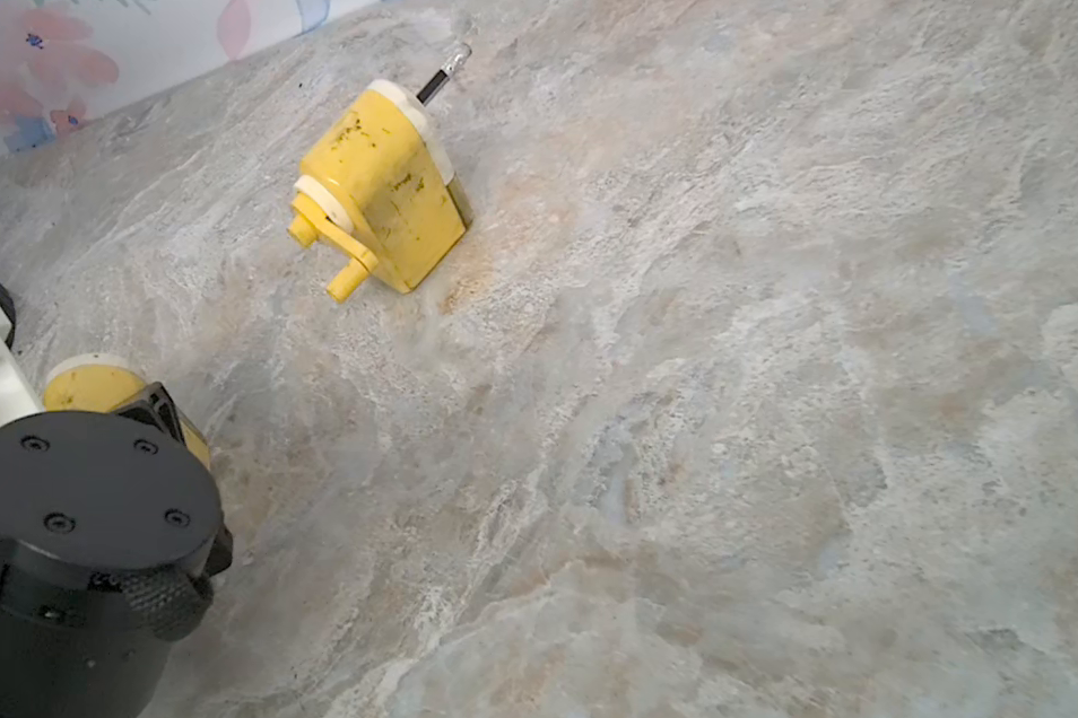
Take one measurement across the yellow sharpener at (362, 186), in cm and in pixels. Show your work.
Real size ≈ 8.7 cm
Edge pixels: (315, 143), (441, 258)
Size in the image = √((441 − 315)² + (258 − 143)²) = 171 px
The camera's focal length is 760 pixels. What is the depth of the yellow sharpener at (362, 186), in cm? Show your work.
Distance from the camera = focal length × real size / size in the image = 760 × 8.7 / 171 = 38.7 cm
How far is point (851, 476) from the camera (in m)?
0.295
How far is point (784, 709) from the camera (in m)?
0.265
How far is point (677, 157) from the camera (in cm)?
40.6
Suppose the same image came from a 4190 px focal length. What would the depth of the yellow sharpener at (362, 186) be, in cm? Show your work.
Distance from the camera = focal length × real size / size in the image = 4190 × 8.7 / 171 = 213.2 cm
